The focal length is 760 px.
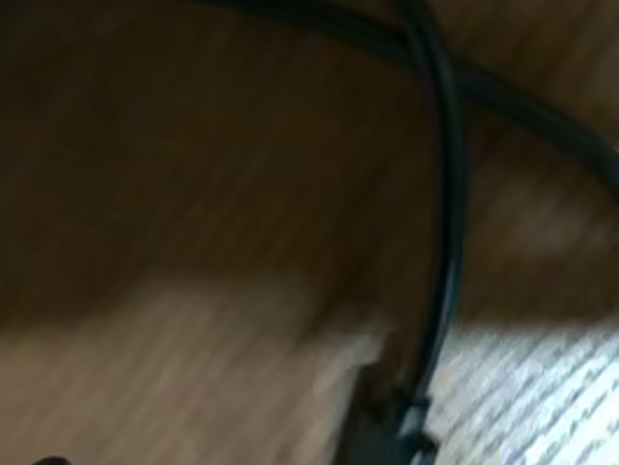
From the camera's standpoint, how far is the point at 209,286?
137mm

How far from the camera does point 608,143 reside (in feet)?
0.386

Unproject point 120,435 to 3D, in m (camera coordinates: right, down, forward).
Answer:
(-0.034, 0.037, 0.147)

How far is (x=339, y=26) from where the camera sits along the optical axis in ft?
0.403

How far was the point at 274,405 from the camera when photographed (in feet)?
0.457

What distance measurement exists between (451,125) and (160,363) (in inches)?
2.64

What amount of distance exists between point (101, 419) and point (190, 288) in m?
0.031

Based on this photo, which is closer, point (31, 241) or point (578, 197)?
point (578, 197)

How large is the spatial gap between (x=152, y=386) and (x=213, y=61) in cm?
5.9

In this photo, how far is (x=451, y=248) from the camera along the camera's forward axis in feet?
0.411

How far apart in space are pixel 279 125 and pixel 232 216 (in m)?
0.018

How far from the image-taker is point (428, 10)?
0.392ft

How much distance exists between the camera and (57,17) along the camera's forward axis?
13.3cm

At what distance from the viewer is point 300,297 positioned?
0.134 m

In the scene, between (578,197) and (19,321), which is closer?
(578,197)

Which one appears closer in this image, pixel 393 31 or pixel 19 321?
pixel 393 31

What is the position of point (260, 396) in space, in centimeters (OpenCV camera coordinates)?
(-0.8, 2.9, 13.9)

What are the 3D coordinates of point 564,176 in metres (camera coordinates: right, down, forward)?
(0.042, -0.009, 0.120)

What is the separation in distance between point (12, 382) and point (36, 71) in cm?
5.6

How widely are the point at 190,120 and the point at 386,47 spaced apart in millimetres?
35

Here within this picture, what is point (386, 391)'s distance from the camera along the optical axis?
133 millimetres
